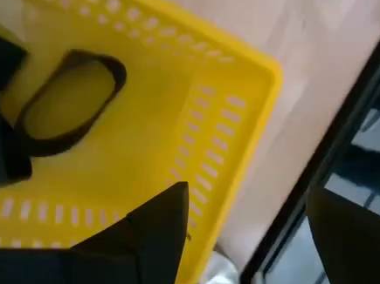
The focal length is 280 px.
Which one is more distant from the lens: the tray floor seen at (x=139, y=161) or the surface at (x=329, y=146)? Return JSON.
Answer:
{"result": "surface at (x=329, y=146)"}
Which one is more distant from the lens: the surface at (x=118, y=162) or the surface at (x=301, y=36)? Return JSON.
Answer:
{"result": "surface at (x=301, y=36)"}
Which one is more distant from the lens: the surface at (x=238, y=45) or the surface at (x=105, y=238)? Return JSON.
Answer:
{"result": "surface at (x=238, y=45)"}
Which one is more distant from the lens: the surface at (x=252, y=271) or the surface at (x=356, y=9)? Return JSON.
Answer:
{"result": "surface at (x=252, y=271)"}
